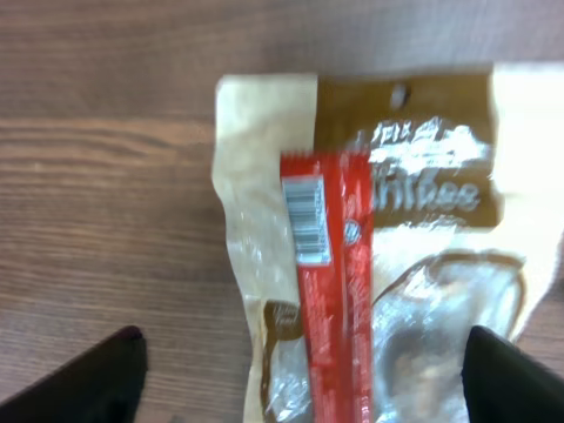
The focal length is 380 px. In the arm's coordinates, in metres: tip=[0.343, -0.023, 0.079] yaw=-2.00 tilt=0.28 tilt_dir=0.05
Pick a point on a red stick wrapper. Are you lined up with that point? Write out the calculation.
Red stick wrapper: at (340, 307)
Spot straight below the gripper: (315, 274)
Offset right in the image: about 0.010 m
Offset up in the image: about -0.012 m
Image right, in the arm's axes = (cos(yaw), sin(yaw)) = (cos(-2.00), sin(-2.00)) = (-0.416, -0.909)
Image up, in the arm's axes = (-sin(yaw), cos(yaw)) = (0.909, -0.416)
Move = offset right * image right + offset up * image up = 0.010 * (-0.416, -0.909) + (-0.012) * (0.909, -0.416) = (-0.015, -0.004) m
Goal = tip + move = (0.343, -0.023) + (-0.015, -0.004) = (0.328, -0.027) m
Distance to move = sqrt((-0.015)^2 + (-0.004)^2) = 0.016 m
Lined up (within 0.02 m)? 0.016 < 0.02, so yes
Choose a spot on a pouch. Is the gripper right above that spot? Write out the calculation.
Pouch: at (534, 141)
Spot straight below the gripper: (315, 274)
Offset right in the image: about 0.080 m
Offset up in the image: about 0.050 m
Image right, in the arm's axes = (cos(yaw), sin(yaw)) = (cos(-2.00), sin(-2.00)) = (-0.416, -0.909)
Image up, in the arm's axes = (-sin(yaw), cos(yaw)) = (0.909, -0.416)
Move = offset right * image right + offset up * image up = 0.080 * (-0.416, -0.909) + 0.050 * (0.909, -0.416) = (0.012, -0.094) m
Goal = tip + move = (0.343, -0.023) + (0.012, -0.094) = (0.355, -0.117) m
Distance to move = sqrt(0.012^2 + (-0.094)^2) = 0.095 m
Lined up (within 0.02 m)? 0.095 >= 0.02, so no
